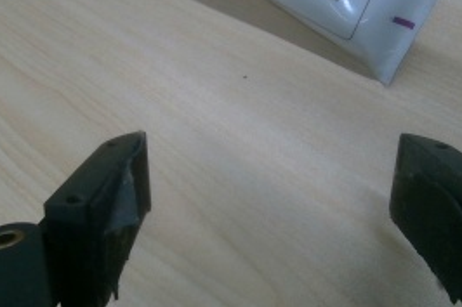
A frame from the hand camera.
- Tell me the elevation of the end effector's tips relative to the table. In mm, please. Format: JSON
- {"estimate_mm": 22}
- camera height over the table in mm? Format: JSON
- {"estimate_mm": 127}
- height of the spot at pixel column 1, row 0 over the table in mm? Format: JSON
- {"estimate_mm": 0}
